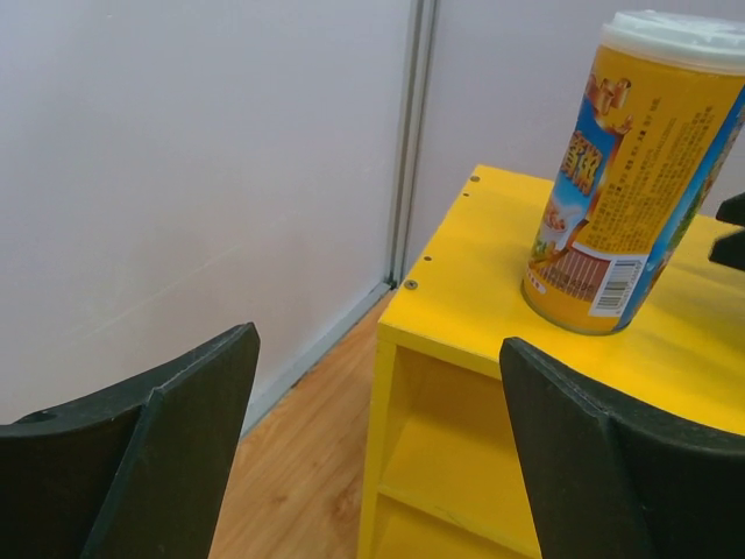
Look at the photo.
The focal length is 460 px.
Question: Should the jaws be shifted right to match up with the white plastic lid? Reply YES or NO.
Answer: YES

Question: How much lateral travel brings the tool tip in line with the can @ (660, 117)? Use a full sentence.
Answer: The left/right displacement of the can relative to the tool tip is 4.3 inches to the right.

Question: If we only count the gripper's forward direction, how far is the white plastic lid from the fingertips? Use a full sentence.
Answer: Projected onto the approach axis, the distance from the fingertips to the white plastic lid comes to 3.6 inches.

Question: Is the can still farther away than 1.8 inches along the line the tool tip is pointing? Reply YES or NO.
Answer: YES

